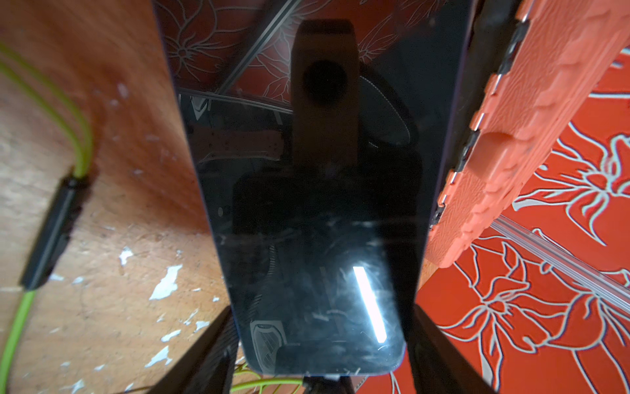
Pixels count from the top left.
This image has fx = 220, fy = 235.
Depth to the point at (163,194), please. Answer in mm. 80
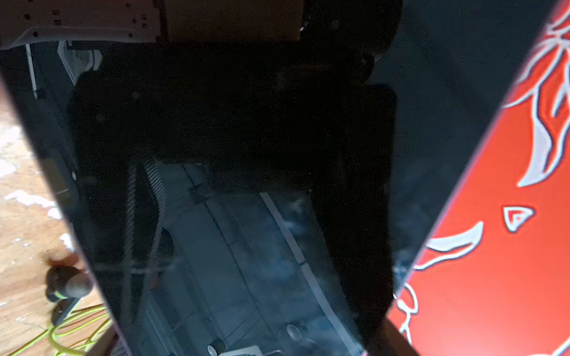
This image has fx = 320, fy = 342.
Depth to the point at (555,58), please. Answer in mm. 509
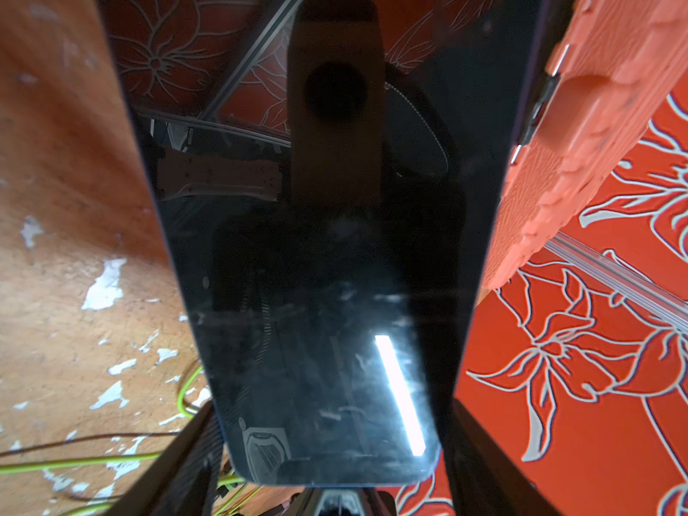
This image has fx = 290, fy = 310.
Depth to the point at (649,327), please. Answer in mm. 607
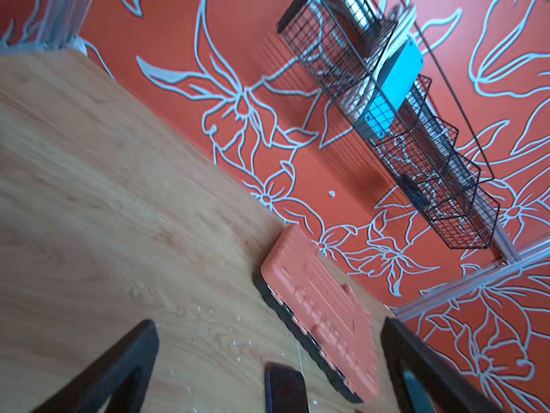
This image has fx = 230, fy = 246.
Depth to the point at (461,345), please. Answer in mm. 752
